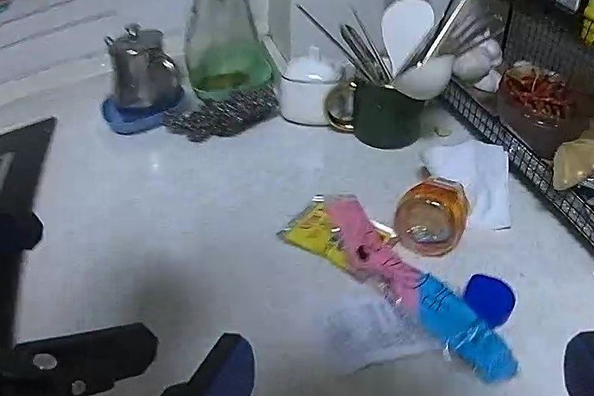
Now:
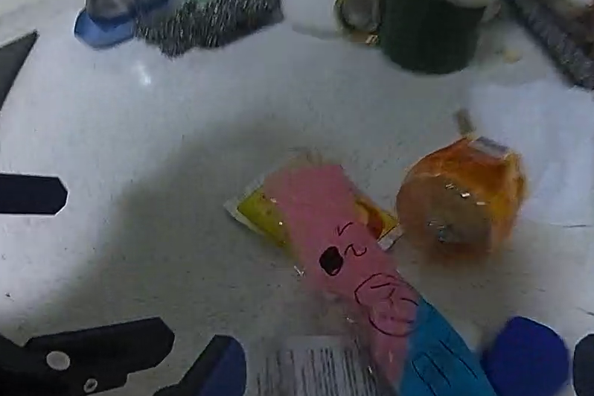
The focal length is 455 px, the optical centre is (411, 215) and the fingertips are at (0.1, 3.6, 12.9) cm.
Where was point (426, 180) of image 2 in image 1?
[411, 202]
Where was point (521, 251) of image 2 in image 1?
[470, 245]
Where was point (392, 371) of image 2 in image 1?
[411, 309]
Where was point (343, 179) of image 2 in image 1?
[360, 208]
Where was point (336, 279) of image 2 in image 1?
[367, 263]
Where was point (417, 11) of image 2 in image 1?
[382, 103]
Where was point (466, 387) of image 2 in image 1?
[458, 304]
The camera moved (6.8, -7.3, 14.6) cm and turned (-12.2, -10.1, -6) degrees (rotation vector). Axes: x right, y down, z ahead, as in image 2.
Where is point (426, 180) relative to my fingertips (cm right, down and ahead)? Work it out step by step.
Same point in image 1: (411, 202)
Lens distortion: small
Without the rotation = (411, 202) rotated by (12.2, 10.1, 6) degrees = (500, 106)
Shift in x = 500 - 426 = 74 px
Pixels from centre = 500 - 411 = 89 px
Depth = (focal length * move right - pixels from centre * move ahead) / shift = (455 * 6.8 - 89 * 14.6) / 74 = (3094 - 1299.4) / 74 = 1794.6 / 74 = 24.3 cm
Right of the camera = (x - centre x) * depth / focal length = (426 - 411) * 24.3 / 455 = 0.8 cm
Down from the camera = (y - centre y) * depth / focal length = (180 - 215) * 24.3 / 455 = -1.9 cm
Offset = (right, down, depth) - fingertips = (0.8, -1.9, 24.3) - (0.1, 3.6, 12.9) = (0.7, -5.5, 11.4) cm
Between the fingers? no
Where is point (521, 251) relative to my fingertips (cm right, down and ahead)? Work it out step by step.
Same point in image 1: (470, 245)
Lens distortion: small
Without the rotation = (470, 245) rotated by (12.2, 10.1, 6) degrees = (557, 157)
Shift in y = 157 - 251 = -94 px
Pixels from centre = 157 - 215 = -58 px
Depth = (focal length * move down - pixels from centre * move ahead) / shift = (455 * (-7.3) - (-58) * 14.6) / (-94) = (-3321.5 - (-846.8)) / (-94) = -2474.7 / (-94) = 26.3 cm
Right of the camera = (x - centre x) * depth / focal length = (521 - 411) * 26.3 / 455 = 6.4 cm
Down from the camera = (y - centre y) * depth / focal length = (251 - 215) * 26.3 / 455 = 2.1 cm
Offset = (right, down, depth) - fingertips = (6.4, 2.1, 26.3) - (0.1, 3.6, 12.9) = (6.3, -1.5, 13.4) cm
Between the fingers? no
